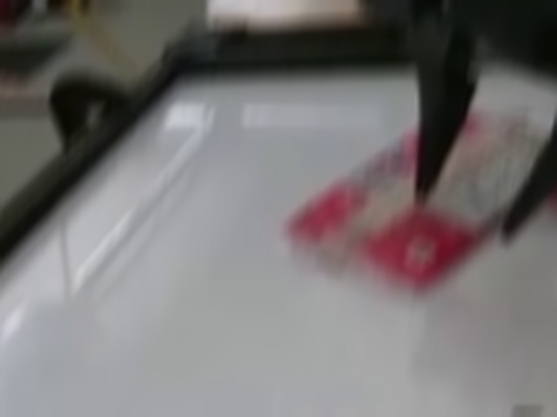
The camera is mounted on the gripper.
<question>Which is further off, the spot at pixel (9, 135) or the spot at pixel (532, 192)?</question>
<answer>the spot at pixel (9, 135)</answer>
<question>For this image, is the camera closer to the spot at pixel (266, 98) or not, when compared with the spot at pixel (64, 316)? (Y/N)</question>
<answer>N</answer>
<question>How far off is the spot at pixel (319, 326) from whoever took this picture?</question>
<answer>roughly 43.8 centimeters</answer>
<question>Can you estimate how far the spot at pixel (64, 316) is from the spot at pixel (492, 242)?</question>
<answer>roughly 24.7 centimeters</answer>
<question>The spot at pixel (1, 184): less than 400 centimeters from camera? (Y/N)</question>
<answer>Y</answer>
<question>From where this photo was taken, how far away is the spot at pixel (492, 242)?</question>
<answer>roughly 46.7 centimeters</answer>
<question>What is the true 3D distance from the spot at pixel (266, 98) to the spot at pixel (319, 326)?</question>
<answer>roughly 30.0 centimeters</answer>
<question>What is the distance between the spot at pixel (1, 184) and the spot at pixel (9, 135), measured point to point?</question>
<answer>roughly 37.9 centimeters</answer>
